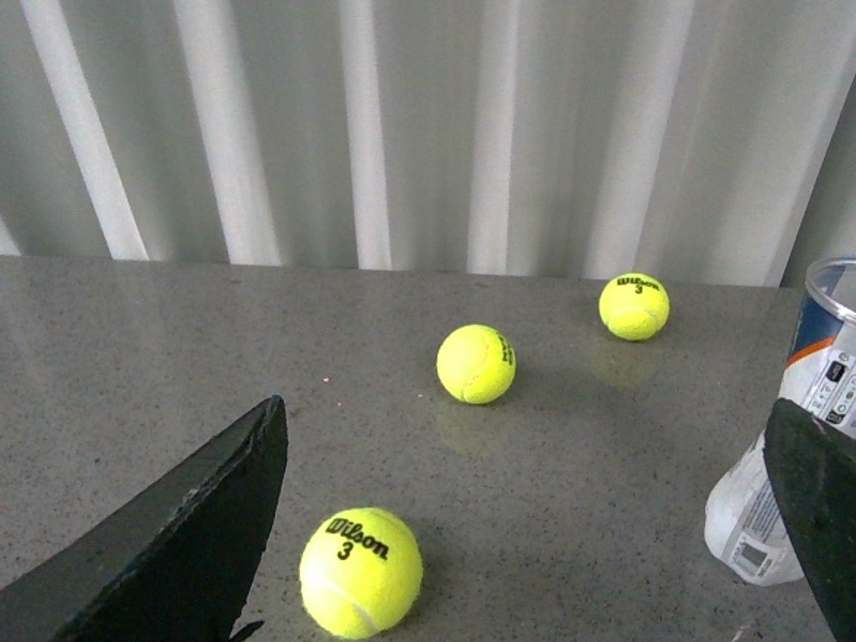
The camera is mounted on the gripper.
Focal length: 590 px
With respect to the gripper tips, the lateral displacement of the ball at x=362, y=562 is 6.5 cm left.
Ignoring sideways offset, the ball at x=362, y=562 is ahead of the fingertips along the gripper's axis by 12.1 cm.
In the camera picture, the vertical way to aim at the ball at x=362, y=562 is down.
